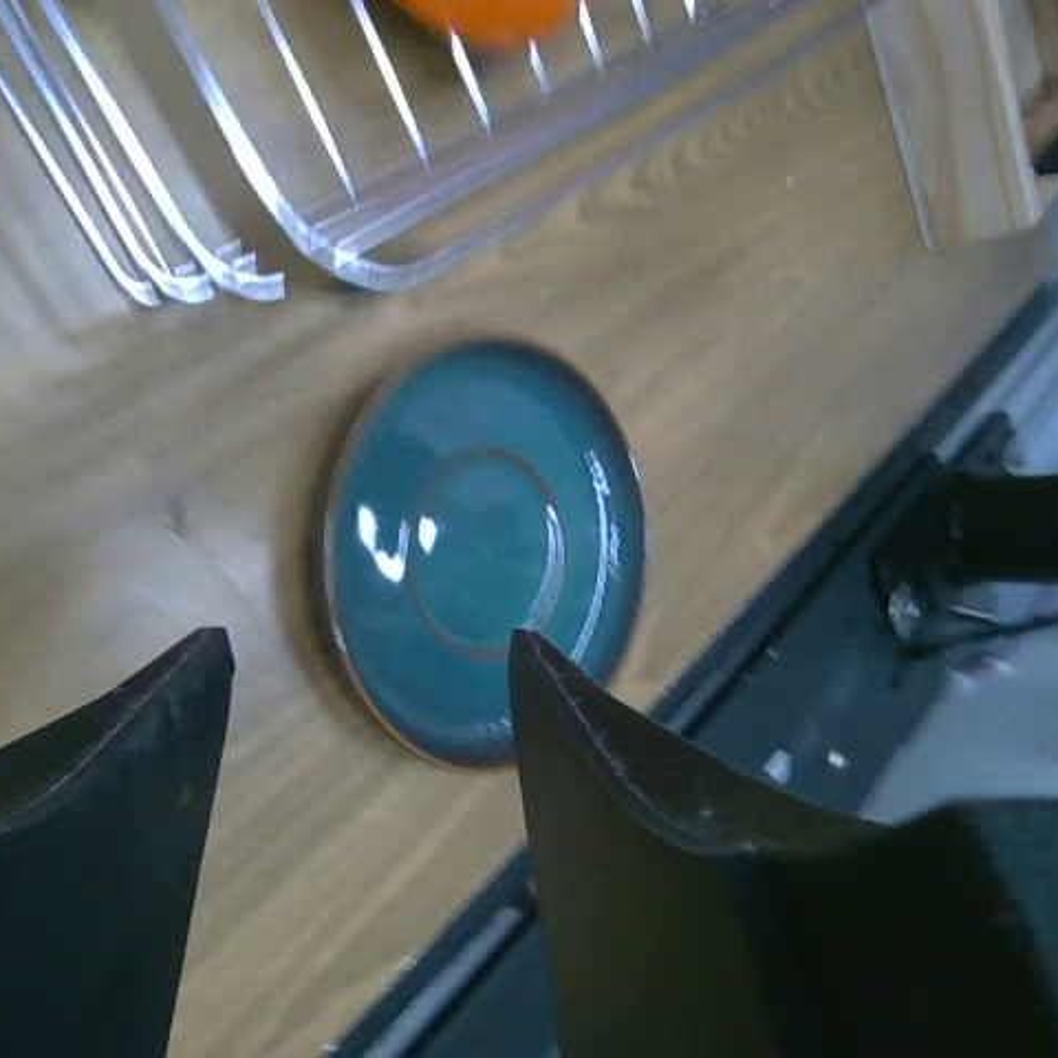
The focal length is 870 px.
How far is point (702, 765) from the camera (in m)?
0.087
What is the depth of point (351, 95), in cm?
25.6
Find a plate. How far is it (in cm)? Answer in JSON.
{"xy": [483, 578], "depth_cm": 28.6}
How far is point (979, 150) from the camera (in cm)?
44.7
